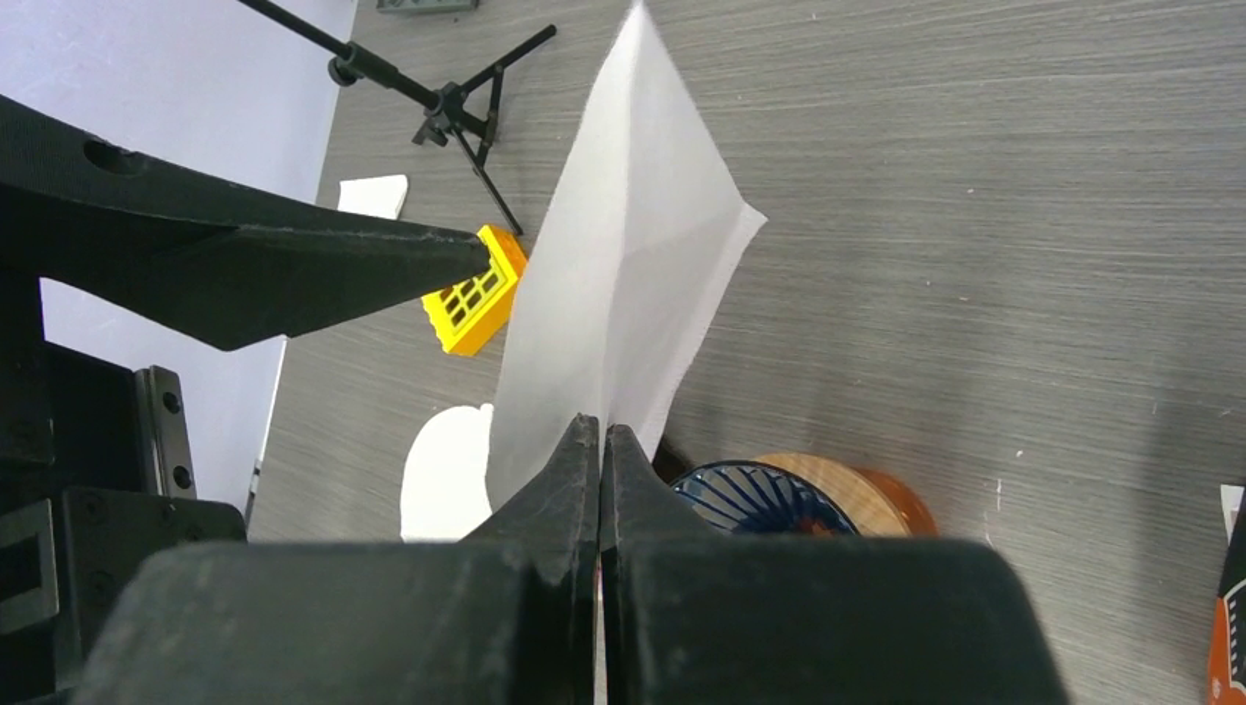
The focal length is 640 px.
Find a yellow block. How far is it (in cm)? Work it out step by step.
Pixel: (469, 307)
Edges: (439, 338), (518, 247)
Apparent size = √((518 − 439)² + (338 − 247)²) = 121 px
Actual size ≈ 10.5 cm
Distance = focal length × actual size ÷ apparent size = 640 × 10.5 ÷ 121 = 55.5 cm
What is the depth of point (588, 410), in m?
0.140
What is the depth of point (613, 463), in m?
0.113
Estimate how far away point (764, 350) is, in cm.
42.9
